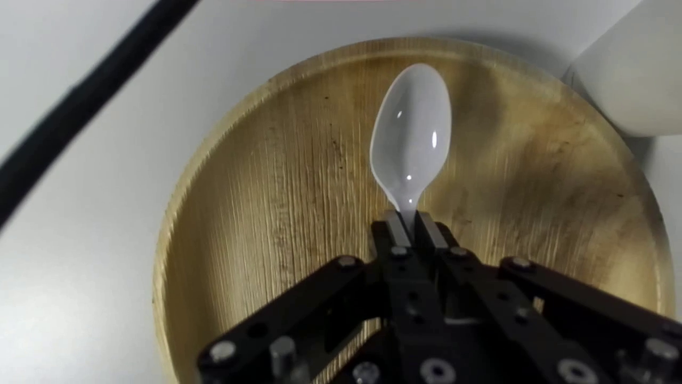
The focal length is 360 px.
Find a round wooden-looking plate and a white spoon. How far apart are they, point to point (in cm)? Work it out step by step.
Round wooden-looking plate: at (538, 195), depth ≈ 19.6 cm
White spoon: at (413, 124), depth ≈ 16.7 cm
Difference across the image ≈ 8.1 cm
Depth difference = 19.6 - 16.7 = 2.9 cm
Distance = √(difference across the image² + depth difference²) = √(8.1² + 2.9²) = 8.6 cm
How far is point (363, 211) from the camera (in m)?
0.203
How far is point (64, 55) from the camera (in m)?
0.216
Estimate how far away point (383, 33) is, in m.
0.203
